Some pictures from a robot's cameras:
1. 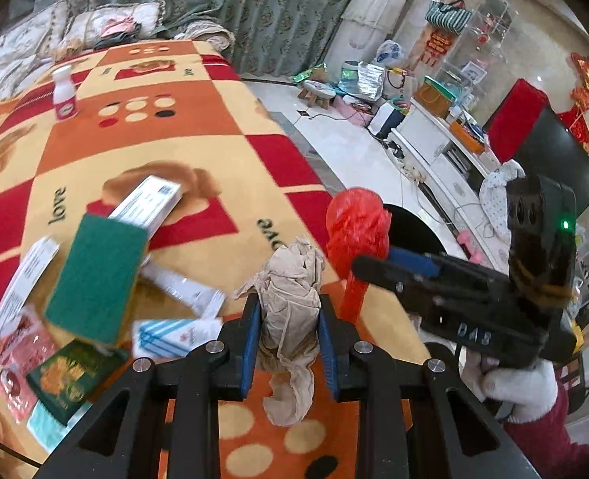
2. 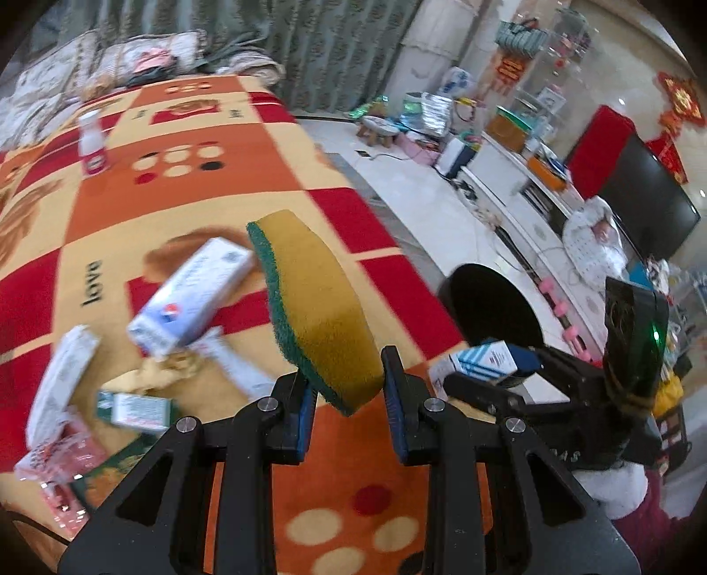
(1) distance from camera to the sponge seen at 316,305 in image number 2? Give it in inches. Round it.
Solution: 3in
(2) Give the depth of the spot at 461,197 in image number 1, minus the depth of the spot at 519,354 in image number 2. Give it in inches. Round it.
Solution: 45in
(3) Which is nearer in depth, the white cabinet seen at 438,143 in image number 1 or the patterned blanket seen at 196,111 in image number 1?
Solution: the patterned blanket
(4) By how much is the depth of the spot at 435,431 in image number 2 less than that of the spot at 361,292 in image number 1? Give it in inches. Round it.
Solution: 4in
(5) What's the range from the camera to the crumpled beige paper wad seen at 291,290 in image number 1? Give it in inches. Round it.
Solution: 4in
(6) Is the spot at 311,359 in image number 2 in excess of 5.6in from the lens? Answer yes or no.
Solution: no
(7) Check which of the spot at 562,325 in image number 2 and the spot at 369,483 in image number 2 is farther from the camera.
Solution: the spot at 562,325 in image number 2
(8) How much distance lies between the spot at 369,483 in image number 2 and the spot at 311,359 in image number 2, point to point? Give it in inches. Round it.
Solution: 6in
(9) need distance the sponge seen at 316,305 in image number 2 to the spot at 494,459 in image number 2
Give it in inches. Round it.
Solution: 3in
